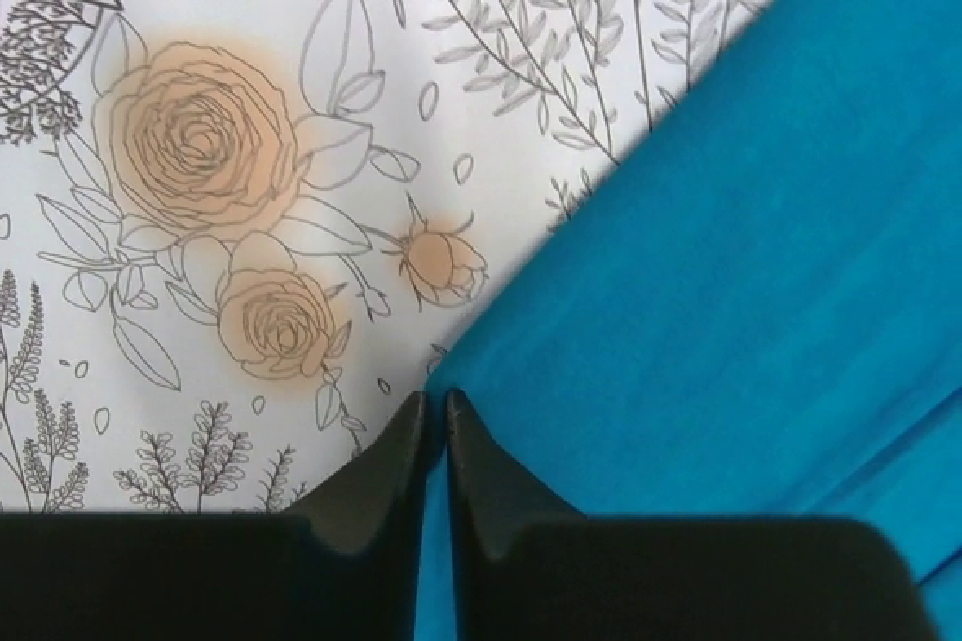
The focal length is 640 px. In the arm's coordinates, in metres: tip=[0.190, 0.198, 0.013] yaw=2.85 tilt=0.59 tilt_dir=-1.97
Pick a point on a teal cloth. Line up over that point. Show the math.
Teal cloth: at (731, 341)
Spot straight below the gripper: (434, 399)
Error right in the image: about 0.070 m
Error up in the image: about 0.013 m
Image right, in the arm's axes = (cos(yaw), sin(yaw)) = (cos(2.85), sin(2.85)) = (-0.958, 0.287)
Image up, in the arm's axes = (-sin(yaw), cos(yaw)) = (-0.287, -0.958)
Move = error right * image right + error up * image up = 0.070 * (-0.958, 0.287) + 0.013 * (-0.287, -0.958) = (-0.071, 0.008) m
Target = tip + move = (0.190, 0.198) + (-0.071, 0.008) = (0.119, 0.206) m
Length of the move = sqrt((-0.071)^2 + 0.008^2) = 0.071 m
Lined up already (within 0.02 m)? 0.071 >= 0.02, so no
